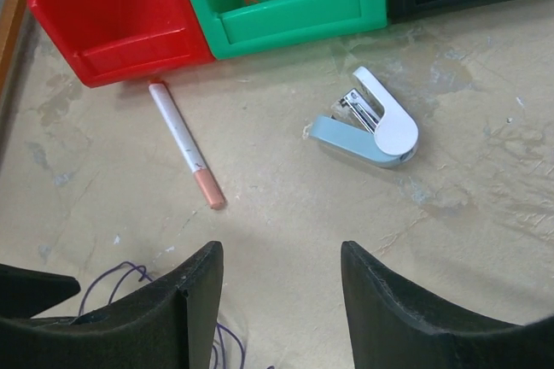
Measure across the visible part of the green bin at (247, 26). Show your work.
Actual size ≈ 11.7 cm
Edges: (202, 29), (379, 29)
Size in pixels = 379 - 202 = 177 px
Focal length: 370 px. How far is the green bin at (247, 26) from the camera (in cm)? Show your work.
Depth = focal length × actual size / size in pixels = 370 × 11.7 / 177 = 24.5 cm
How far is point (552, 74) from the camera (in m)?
0.224
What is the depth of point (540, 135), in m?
0.223
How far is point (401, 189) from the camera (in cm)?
24.7
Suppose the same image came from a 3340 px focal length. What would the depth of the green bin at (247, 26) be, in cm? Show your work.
Depth = focal length × actual size / size in pixels = 3340 × 11.7 / 177 = 220.8 cm
